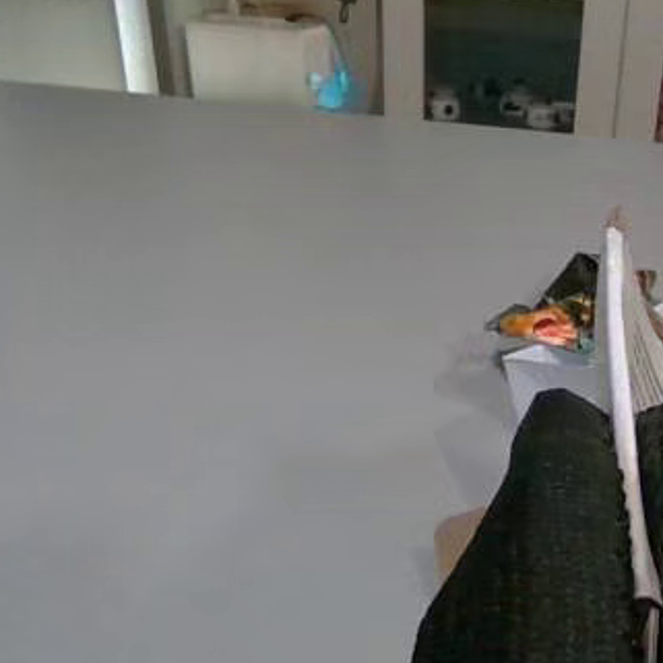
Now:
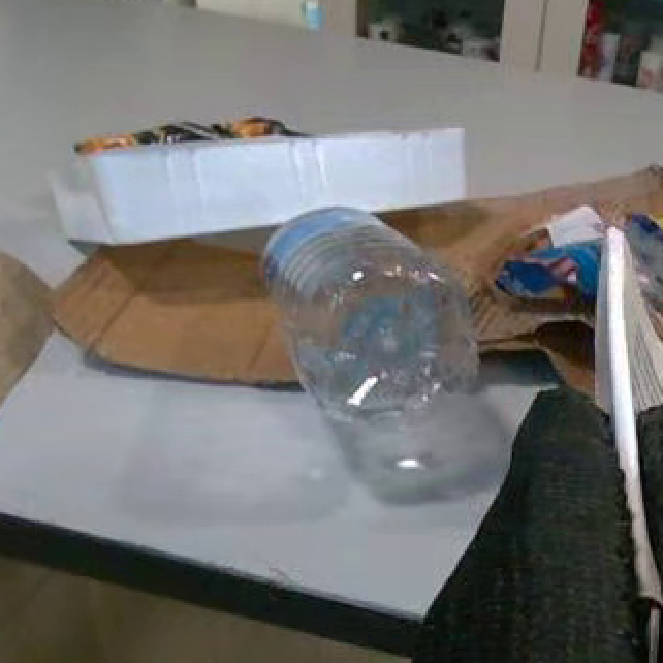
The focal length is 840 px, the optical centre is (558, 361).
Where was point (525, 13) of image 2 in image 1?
[600, 79]
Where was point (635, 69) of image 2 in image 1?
out of view
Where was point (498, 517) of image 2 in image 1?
on the gripper
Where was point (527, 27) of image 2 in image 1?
[602, 93]
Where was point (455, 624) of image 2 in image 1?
on the gripper
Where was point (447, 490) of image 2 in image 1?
out of view
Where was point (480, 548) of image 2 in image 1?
on the gripper
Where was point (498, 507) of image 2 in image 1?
on the gripper
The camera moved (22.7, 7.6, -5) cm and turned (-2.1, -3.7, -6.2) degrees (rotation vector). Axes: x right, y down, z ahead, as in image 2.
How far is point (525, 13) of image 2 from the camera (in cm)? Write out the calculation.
In image 1: (600, 79)
Lens distortion: small
Corrected for the turn = (600, 79) rotated by (2.1, 3.7, 6.2) degrees = (688, 52)
Shift in x = 688 - 525 = 163 px
Pixels from centre = 688 - 558 = 130 px
Depth = (focal length * move right - pixels from centre * move ahead) / shift = (840 * 22.7 - 130 * (-5)) / 163 = (19068 - (-650)) / 163 = 19718 / 163 = 121.0 cm
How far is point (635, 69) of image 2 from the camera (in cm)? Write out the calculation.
In image 1: out of view, so can't triangulate
Depth ~ 124.5 cm
